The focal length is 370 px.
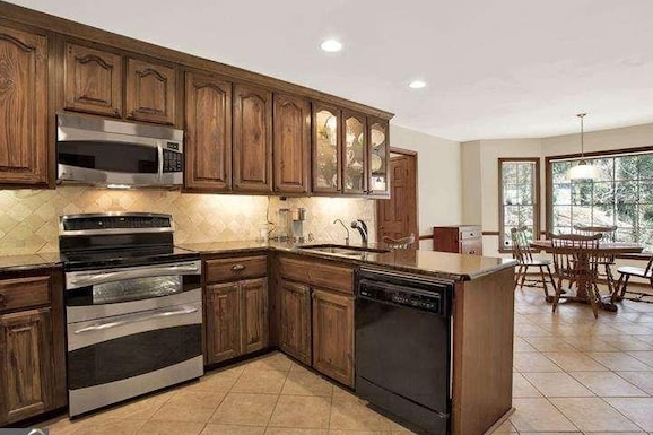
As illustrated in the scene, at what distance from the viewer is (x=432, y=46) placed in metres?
2.66

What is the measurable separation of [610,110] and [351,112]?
3293 millimetres

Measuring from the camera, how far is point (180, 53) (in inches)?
110

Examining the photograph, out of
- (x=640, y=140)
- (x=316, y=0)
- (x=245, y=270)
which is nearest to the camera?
(x=316, y=0)

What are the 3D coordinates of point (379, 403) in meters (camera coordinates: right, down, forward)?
(0.32, 1.11, 2.20)

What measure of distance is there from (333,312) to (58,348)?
166 cm

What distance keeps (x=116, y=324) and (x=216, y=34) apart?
78.3 inches

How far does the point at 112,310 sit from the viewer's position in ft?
7.59

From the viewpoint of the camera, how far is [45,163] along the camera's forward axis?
7.86 feet

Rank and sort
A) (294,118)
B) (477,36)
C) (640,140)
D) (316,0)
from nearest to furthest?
(316,0), (477,36), (294,118), (640,140)

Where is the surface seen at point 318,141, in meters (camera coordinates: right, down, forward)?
(-0.08, -0.78, 3.77)

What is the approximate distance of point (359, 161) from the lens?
164 inches

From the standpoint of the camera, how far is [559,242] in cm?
441

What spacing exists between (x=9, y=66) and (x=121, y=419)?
87.4 inches

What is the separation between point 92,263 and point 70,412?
0.87 m

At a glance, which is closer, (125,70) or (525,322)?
(125,70)

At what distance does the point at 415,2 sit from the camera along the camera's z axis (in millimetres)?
2086

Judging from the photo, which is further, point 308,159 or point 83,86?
point 308,159

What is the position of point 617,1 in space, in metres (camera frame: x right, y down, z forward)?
(1.70, -1.26, 2.06)

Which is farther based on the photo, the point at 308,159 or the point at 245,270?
the point at 308,159

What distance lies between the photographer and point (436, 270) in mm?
1854

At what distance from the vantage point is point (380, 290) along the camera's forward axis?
2.11m

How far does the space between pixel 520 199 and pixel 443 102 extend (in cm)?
321
